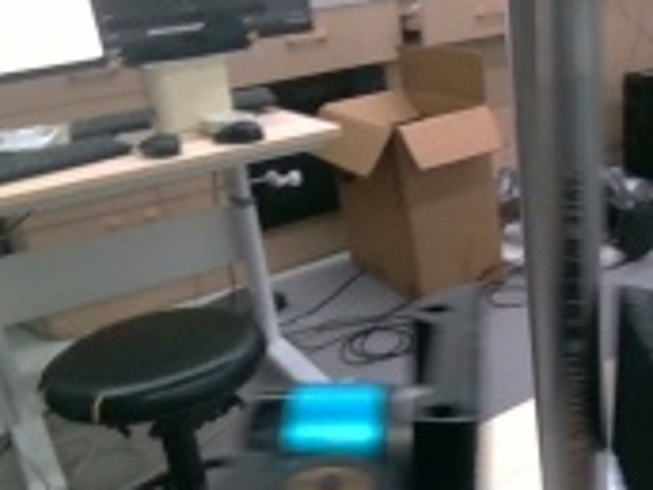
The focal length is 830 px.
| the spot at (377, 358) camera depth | 2.11 m |
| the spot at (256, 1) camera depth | 1.90 m |
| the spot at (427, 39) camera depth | 2.90 m |
